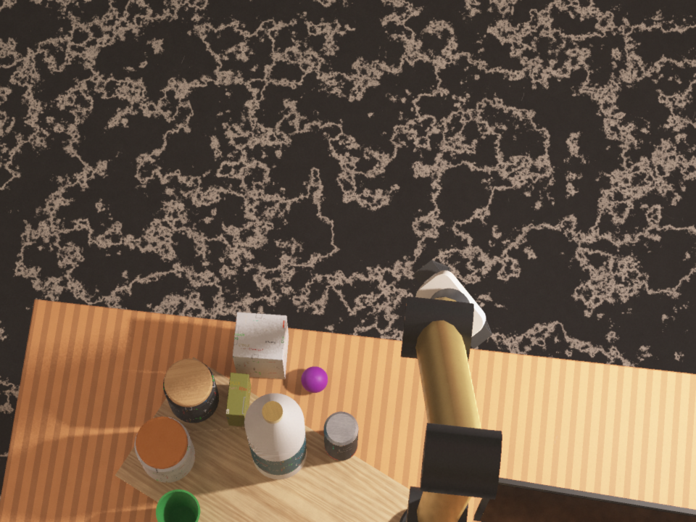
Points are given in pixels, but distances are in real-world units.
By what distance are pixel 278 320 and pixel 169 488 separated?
0.324m

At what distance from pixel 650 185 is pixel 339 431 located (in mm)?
1450

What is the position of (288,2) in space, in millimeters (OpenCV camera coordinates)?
(-134, -581, 4135)

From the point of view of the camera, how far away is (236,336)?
2.846 metres

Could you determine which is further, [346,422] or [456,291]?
[346,422]

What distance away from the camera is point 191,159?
4.027 metres

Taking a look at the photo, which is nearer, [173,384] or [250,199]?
[173,384]

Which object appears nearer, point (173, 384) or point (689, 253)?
point (173, 384)

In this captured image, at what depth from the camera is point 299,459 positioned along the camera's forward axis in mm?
2838

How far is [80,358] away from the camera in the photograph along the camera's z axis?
2973 millimetres

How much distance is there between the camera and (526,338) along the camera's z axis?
3913 mm

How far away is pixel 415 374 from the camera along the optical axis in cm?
296.7

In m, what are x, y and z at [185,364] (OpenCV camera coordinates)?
(-0.251, 0.159, 2.839)

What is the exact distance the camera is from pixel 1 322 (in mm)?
3918

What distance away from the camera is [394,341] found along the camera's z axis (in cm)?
298.3

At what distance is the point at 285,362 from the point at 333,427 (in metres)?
0.175

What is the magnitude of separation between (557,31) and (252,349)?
61.37 inches
